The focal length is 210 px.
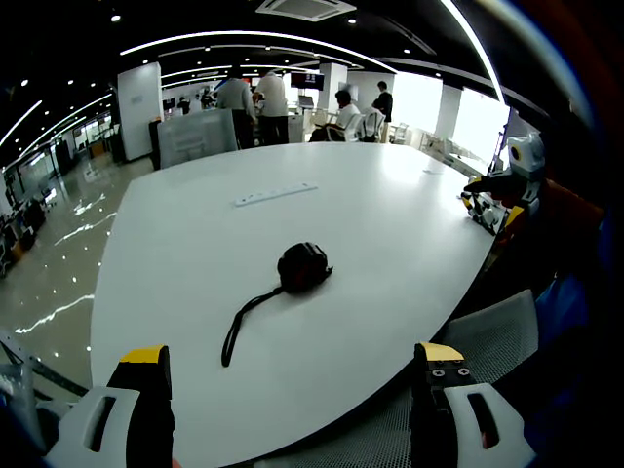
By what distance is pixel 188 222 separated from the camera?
50.6 centimetres

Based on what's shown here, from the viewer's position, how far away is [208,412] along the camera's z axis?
0.650ft

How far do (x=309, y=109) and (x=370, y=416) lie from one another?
453.8 cm

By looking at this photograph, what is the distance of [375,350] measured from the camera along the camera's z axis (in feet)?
0.941

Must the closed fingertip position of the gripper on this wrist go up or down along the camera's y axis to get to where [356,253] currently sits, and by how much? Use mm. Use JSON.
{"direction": "up", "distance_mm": 43}

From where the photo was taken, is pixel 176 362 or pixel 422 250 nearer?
pixel 176 362

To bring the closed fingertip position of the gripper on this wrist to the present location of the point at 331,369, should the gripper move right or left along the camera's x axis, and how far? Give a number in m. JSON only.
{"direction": "right", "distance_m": 0.043}

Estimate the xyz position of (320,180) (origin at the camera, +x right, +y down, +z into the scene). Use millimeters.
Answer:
(77, -245, 737)

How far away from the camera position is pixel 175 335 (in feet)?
0.918

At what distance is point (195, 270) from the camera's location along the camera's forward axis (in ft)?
1.273

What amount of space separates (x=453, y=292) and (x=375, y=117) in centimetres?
339.3

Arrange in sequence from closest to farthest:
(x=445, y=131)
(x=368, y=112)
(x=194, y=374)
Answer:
(x=194, y=374) < (x=368, y=112) < (x=445, y=131)

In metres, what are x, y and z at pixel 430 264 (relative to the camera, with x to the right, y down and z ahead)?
(0.325, 0.044, 0.438)

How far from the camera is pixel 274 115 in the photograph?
8.836 feet

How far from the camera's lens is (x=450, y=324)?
12.65 inches

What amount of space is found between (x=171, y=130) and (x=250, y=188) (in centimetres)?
69.8

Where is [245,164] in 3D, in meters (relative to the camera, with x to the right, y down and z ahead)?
(-0.240, -0.366, 0.842)

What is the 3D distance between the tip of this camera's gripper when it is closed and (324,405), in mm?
196

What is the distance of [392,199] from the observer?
677 millimetres

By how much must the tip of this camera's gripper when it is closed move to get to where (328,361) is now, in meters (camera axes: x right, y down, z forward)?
(0.039, 0.113, 0.160)

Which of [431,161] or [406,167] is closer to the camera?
[406,167]

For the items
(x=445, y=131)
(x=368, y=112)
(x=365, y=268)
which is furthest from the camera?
(x=445, y=131)

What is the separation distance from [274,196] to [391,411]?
2.006 ft

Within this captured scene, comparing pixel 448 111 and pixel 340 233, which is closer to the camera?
pixel 340 233

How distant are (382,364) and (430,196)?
2.530 ft

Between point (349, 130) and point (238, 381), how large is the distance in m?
3.281

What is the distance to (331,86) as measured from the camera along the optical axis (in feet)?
11.783
